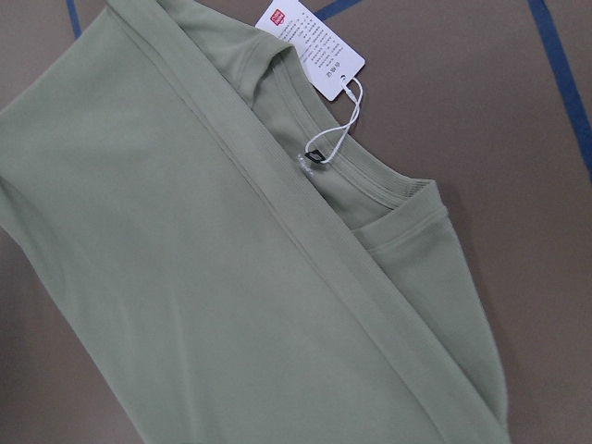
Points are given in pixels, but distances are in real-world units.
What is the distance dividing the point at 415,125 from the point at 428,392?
0.195m

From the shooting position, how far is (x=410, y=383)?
1.028 ft

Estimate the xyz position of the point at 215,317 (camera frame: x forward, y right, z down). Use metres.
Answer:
(0.378, -0.073, 0.086)

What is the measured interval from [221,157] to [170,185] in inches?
2.36

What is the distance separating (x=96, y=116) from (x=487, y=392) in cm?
42.7

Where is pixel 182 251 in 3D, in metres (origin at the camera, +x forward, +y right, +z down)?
(0.392, -0.105, 0.028)

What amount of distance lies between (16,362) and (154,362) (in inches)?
8.37

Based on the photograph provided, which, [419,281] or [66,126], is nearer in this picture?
[419,281]

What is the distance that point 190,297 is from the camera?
38.8 cm

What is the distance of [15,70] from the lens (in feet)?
1.593

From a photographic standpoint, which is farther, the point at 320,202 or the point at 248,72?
the point at 248,72

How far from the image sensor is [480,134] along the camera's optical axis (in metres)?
0.298

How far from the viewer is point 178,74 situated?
1.290 ft

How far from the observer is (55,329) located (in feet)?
1.524

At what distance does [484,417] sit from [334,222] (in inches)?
6.81

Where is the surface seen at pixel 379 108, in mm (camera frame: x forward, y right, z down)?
(326, 63, -85)

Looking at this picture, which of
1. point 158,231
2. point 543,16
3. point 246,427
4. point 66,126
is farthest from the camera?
point 66,126

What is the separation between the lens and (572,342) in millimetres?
279

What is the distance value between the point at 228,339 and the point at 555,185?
0.278m

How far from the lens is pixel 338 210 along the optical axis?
0.339 m

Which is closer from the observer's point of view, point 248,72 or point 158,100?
point 248,72

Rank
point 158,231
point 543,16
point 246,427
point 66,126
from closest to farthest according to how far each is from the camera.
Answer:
point 543,16
point 246,427
point 158,231
point 66,126

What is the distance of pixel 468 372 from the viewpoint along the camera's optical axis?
0.996ft
